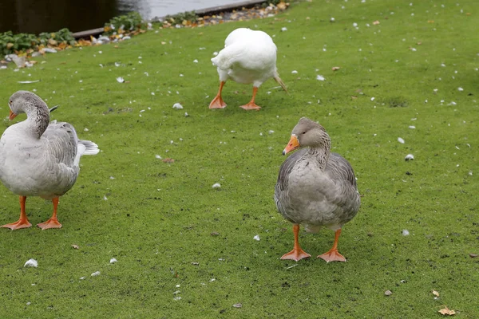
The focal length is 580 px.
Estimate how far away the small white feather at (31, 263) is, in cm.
591.4
